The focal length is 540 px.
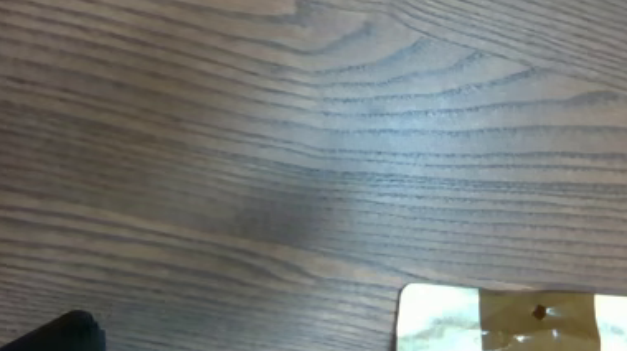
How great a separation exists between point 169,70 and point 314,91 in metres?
0.070

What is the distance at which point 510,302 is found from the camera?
0.930 ft

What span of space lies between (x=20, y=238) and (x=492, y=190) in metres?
0.232

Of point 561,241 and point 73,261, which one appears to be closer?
point 73,261

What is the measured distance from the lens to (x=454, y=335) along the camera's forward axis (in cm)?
27.5

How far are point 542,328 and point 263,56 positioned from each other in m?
0.204

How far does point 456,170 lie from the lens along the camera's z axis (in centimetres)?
28.0

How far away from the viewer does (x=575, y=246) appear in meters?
0.289

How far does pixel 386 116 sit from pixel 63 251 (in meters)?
0.167

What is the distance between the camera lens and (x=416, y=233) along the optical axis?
0.280m

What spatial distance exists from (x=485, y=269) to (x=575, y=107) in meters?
0.103

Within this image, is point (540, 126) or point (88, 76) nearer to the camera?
point (88, 76)

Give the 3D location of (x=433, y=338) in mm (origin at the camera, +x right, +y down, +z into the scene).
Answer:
(62, 85, 276)

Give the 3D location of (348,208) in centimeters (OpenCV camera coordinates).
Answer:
(1.9, 1.7, 27.6)

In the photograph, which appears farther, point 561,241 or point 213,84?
point 561,241

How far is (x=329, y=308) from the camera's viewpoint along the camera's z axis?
0.278 meters

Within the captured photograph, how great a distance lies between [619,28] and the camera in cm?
28.4

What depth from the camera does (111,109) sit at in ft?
0.866

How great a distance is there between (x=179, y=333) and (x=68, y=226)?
0.238 ft

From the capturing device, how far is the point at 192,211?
0.884 feet

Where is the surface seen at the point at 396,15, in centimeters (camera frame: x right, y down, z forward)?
(4.4, -8.3, 27.2)
